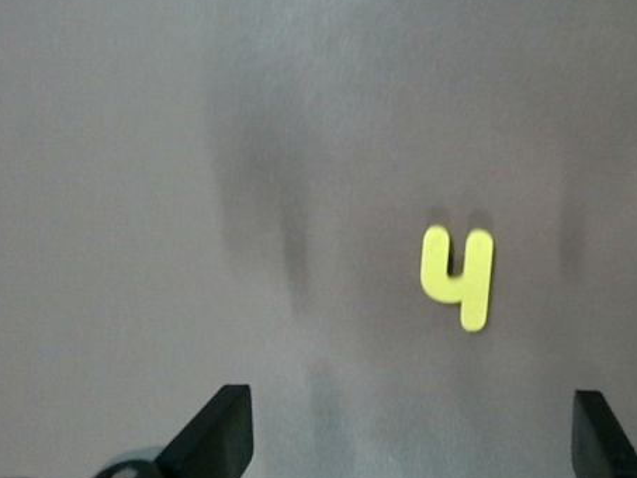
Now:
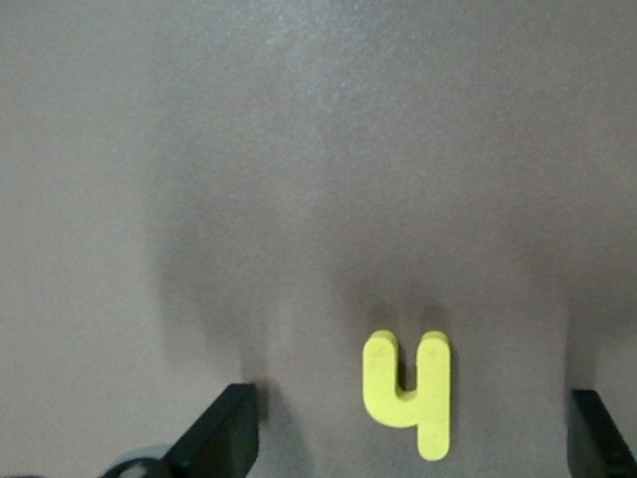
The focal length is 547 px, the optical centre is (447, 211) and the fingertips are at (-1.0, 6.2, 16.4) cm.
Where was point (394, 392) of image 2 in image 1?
[445, 274]
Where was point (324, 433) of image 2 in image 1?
[382, 306]
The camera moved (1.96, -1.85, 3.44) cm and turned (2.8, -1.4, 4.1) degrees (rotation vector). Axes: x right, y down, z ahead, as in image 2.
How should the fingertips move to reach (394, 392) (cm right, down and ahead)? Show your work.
Same point in image 1: (445, 274)
Lens distortion: small
With the camera's turn undone = (445, 274) rotated by (-2.8, 1.4, -4.1) degrees = (464, 301)
Shift in y = 301 - 392 = -91 px
Pixels from centre = 301 - 211 = 90 px
Depth = (focal length * move down - pixels from centre * move ahead) / shift = (547 * (-1.85) - 90 * 3.44) / (-91) = (-1011.95 - 309.6) / (-91) = -1321.55 / (-91) = 14.5 cm
Right of the camera = (x - centre x) * depth / focal length = (394 - 447) * 14.5 / 547 = -1.4 cm
Down from the camera = (y - centre y) * depth / focal length = (392 - 211) * 14.5 / 547 = 4.8 cm
Offset = (right, down, depth) - fingertips = (-1.4, 4.8, 14.5) - (-1.0, 6.2, 16.4) = (-0.4, -1.4, -1.9) cm
If I closed now, would that point be between the fingertips? maybe
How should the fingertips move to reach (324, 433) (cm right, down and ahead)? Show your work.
Same point in image 1: (382, 306)
Lens distortion: small
With the camera's turn undone = (382, 306) rotated by (-2.8, 1.4, -4.1) degrees = (403, 337)
Shift in y = 337 - 433 = -96 px
Pixels from centre = 337 - 211 = 126 px
Depth = (focal length * move down - pixels from centre * move ahead) / shift = (547 * (-1.85) - 126 * 3.44) / (-96) = (-1011.95 - 433.44) / (-96) = -1445.39 / (-96) = 15.1 cm
Right of the camera = (x - centre x) * depth / focal length = (324 - 447) * 15.1 / 547 = -3.4 cm
Down from the camera = (y - centre y) * depth / focal length = (433 - 211) * 15.1 / 547 = 6.1 cm
Offset = (right, down, depth) - fingertips = (-3.4, 6.1, 15.1) - (-1.0, 6.2, 16.4) = (-2.4, -0.1, -1.3) cm
If I closed now, would that point be between the fingertips? maybe
